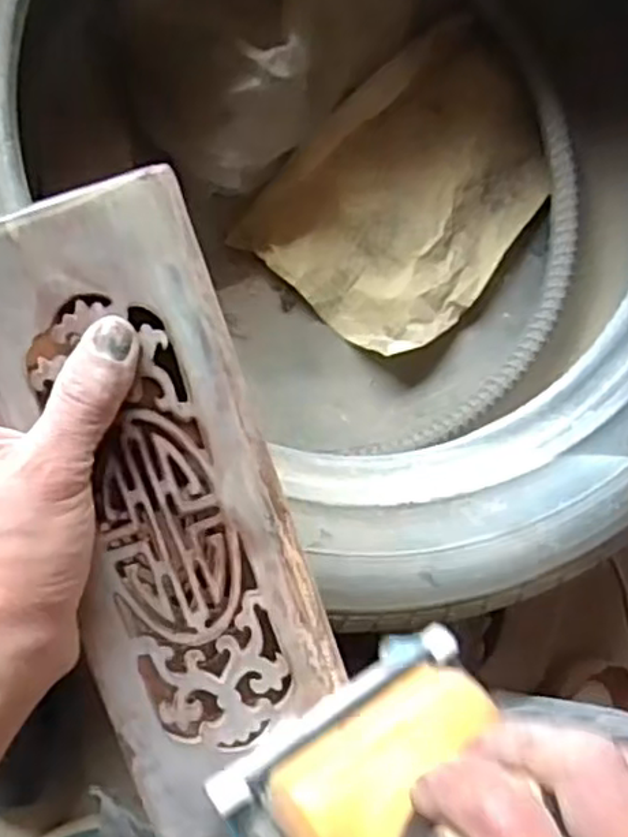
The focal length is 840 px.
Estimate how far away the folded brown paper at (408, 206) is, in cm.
67.9
